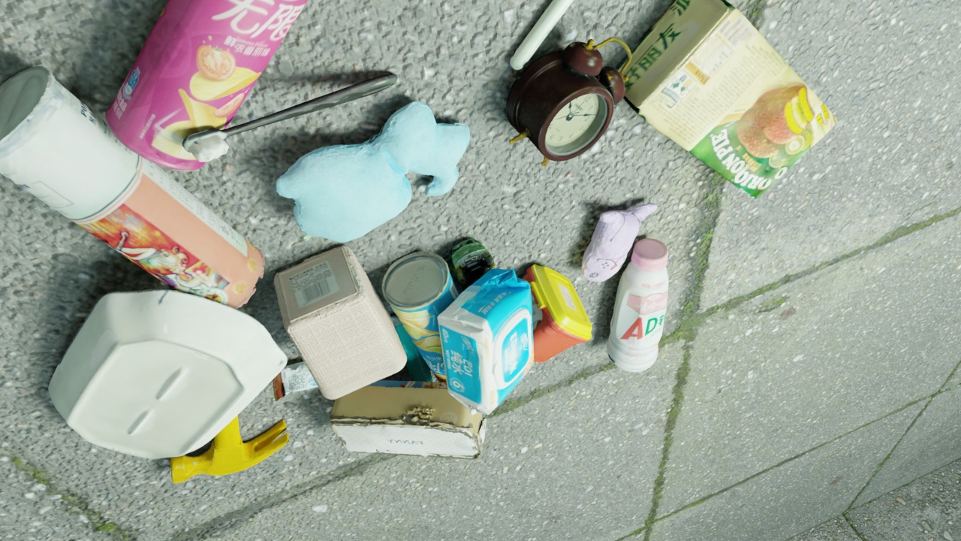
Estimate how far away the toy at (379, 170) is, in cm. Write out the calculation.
Edge pixels: (294, 218), (469, 129)
Physical span parallel to the image plane ~ 16.5 cm
Span in the image = sqrt((469 - 294)**2 + (218 - 129)**2) = 196 px
Focal length ~ 690 px
Depth = focal length * physical span / span in the image = 690 * 16.5 / 196 = 58.1 cm
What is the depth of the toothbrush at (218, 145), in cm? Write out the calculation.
Edge pixels: (184, 148), (398, 80)
Physical span parallel to the image plane ~ 16.0 cm
Span in the image = sqrt((398 - 184)**2 + (148 - 80)**2) = 225 px
Depth = focal length * physical span / span in the image = 690 * 16.0 / 225 = 49.1 cm
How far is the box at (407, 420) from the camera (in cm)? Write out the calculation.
Edge pixels: (330, 414), (484, 422)
Physical span parallel to the image plane ~ 17.6 cm
Span in the image = sqrt((484 - 330)**2 + (422 - 414)**2) = 154 px
Depth = focal length * physical span / span in the image = 690 * 17.6 / 154 = 78.9 cm
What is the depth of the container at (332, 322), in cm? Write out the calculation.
Edge pixels: (306, 259), (369, 385)
Physical span parallel to the image plane ~ 13.5 cm
Span in the image = sqrt((369 - 306)**2 + (385 - 259)**2) = 141 px
Depth = focal length * physical span / span in the image = 690 * 13.5 / 141 = 66.1 cm
